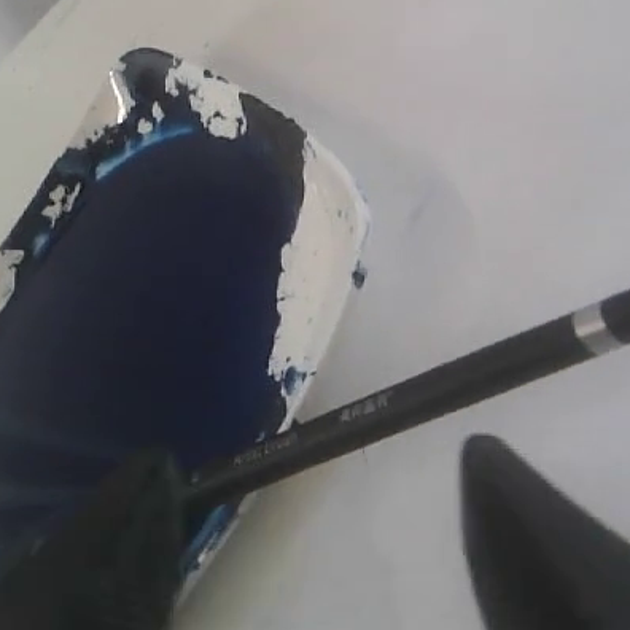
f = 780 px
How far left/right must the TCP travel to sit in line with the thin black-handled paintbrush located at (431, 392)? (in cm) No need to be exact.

3 centimeters to the right.

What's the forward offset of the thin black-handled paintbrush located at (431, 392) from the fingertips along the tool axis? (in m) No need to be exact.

0.05 meters.

